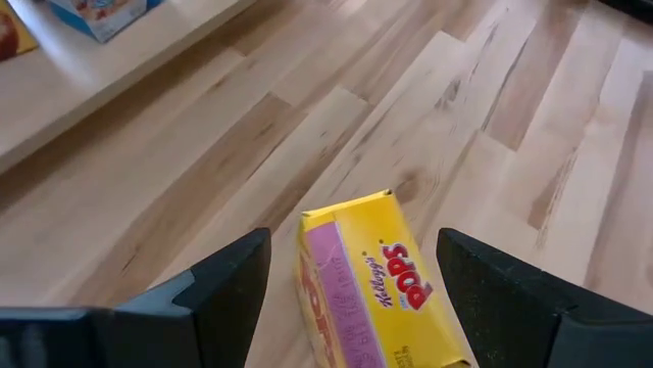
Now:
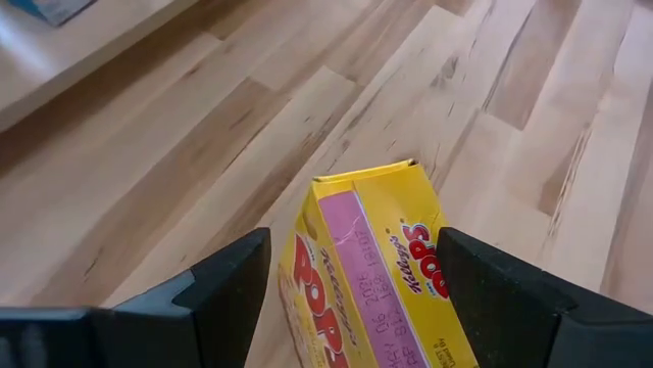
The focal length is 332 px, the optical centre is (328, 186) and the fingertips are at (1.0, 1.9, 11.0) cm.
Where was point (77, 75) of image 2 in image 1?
[117, 89]
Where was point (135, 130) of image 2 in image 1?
[166, 137]
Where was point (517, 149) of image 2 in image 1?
[511, 169]
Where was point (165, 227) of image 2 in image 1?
[195, 228]
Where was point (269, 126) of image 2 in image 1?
[289, 139]
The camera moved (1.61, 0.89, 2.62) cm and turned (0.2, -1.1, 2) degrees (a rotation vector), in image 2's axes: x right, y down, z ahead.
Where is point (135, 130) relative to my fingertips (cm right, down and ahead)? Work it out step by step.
Same point in image 1: (166, 137)
Lens distortion: small
Corrected for the turn = (166, 137) rotated by (-0.2, 1.1, -2) degrees = (172, 144)
Shift in x = 172 - 135 = 37 px
Pixels from centre = 172 - 328 = -156 px
Depth = (focal length * move right - pixels from centre * move ahead) / shift = (332 * 1.61 - (-156) * 2.62) / 37 = (534.52 - (-408.72)) / 37 = 943.24 / 37 = 25.5 cm
Right of the camera ~ -15.0 cm
Down from the camera ~ -4.4 cm
Offset = (right, down, depth) - fingertips = (-15.0, -4.4, 25.5) - (1.0, 1.9, 11.0) = (-16.0, -6.3, 14.5) cm
Between the fingers? no
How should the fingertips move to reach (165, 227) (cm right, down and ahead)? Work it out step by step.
Same point in image 1: (195, 228)
Lens distortion: small
Corrected for the turn = (195, 228) rotated by (-0.2, 1.1, -2) degrees = (204, 233)
Shift in x = 204 - 165 = 39 px
Pixels from centre = 204 - 328 = -124 px
Depth = (focal length * move right - pixels from centre * move ahead) / shift = (332 * 1.61 - (-124) * 2.62) / 39 = (534.52 - (-324.88)) / 39 = 859.4 / 39 = 22.0 cm
Right of the camera = (x - centre x) * depth / focal length = (165 - 328) * 22.0 / 332 = -10.8 cm
Down from the camera = (y - centre y) * depth / focal length = (227 - 186) * 22.0 / 332 = 2.7 cm
Offset = (right, down, depth) - fingertips = (-10.8, 2.7, 22.0) - (1.0, 1.9, 11.0) = (-11.8, 0.8, 11.0) cm
Between the fingers? no
